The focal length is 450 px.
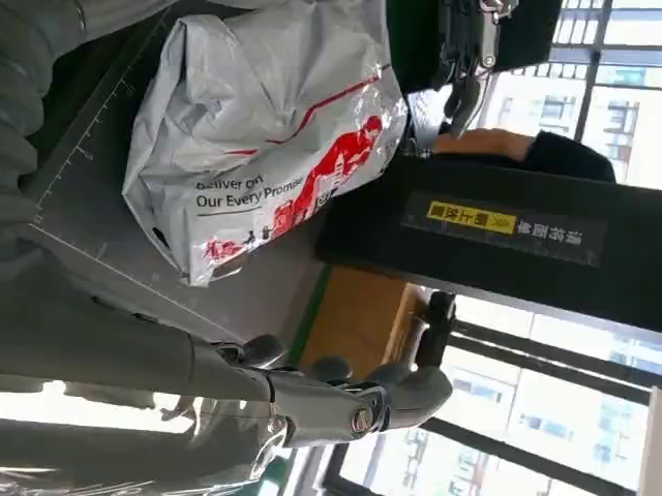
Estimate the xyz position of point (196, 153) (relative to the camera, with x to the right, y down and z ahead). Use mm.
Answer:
(-81, -57, 269)

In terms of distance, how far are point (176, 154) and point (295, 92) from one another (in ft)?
0.317

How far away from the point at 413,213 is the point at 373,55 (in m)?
0.201

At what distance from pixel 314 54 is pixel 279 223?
0.127 m

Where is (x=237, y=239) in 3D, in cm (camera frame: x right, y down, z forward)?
(-6.0, -0.6, 29.0)

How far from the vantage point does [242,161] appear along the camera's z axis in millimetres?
289

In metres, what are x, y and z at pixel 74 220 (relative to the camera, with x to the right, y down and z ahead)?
(-0.148, -0.016, 0.259)

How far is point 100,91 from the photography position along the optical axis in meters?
0.259

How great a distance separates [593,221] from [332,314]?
1.172ft

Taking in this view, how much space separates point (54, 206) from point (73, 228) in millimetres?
18

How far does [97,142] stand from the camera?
0.263 metres

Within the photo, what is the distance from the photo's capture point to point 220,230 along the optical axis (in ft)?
0.910

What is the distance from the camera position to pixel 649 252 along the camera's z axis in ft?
1.355

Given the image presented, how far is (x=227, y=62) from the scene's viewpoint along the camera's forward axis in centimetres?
26.1

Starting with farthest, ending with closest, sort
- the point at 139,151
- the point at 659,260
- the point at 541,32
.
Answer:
1. the point at 541,32
2. the point at 659,260
3. the point at 139,151

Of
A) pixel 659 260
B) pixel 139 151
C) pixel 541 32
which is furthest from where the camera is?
pixel 541 32

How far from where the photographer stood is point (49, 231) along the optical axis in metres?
0.247

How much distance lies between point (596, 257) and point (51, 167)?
451mm

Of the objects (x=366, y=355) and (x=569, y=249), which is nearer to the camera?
(x=569, y=249)

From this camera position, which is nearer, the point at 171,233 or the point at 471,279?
the point at 171,233

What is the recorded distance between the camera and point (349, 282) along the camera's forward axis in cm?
65.9

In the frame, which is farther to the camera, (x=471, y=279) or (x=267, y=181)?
(x=471, y=279)

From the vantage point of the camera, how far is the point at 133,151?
257 mm
